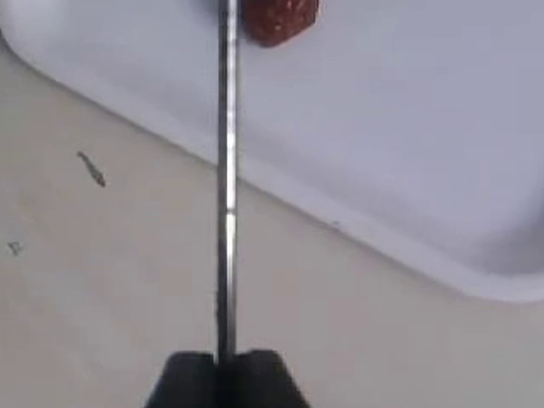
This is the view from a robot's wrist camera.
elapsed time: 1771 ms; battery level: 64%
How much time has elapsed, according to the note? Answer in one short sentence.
The elapsed time is 1771 ms.
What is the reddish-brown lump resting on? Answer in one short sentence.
It is resting on the white tray.
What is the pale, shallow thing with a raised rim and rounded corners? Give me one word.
Tray
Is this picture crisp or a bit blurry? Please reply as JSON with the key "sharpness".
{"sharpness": "a bit blurry"}
Checking: how far is the tray at (490, 146) from my camera right now?
9.0 inches
